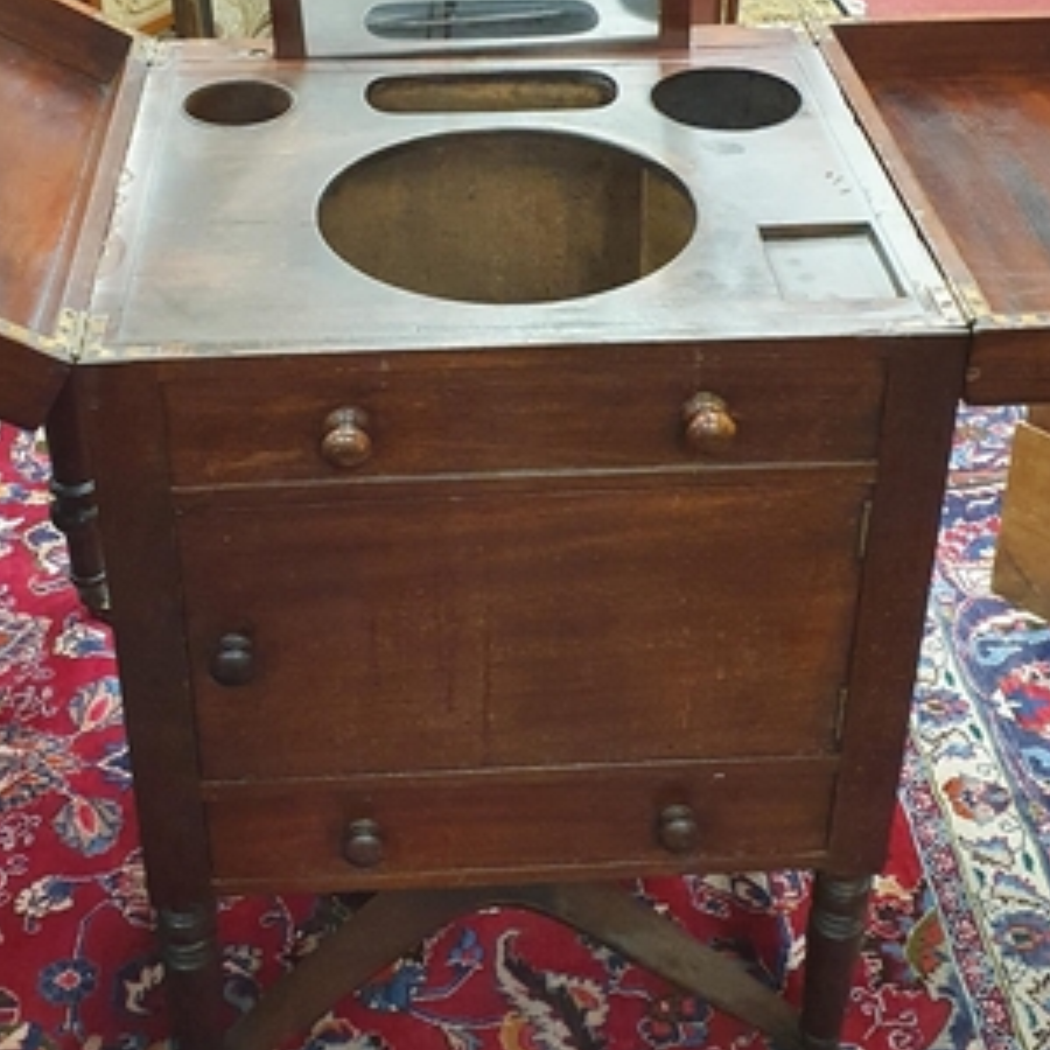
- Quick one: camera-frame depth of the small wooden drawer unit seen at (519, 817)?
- 6.7 feet
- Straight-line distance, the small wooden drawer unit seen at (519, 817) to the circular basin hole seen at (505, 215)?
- 1.5 feet
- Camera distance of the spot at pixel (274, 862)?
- 6.7 feet
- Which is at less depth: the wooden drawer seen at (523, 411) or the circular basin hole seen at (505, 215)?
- the wooden drawer
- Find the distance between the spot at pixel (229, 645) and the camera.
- 6.3 feet
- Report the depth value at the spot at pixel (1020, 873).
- 8.2 feet
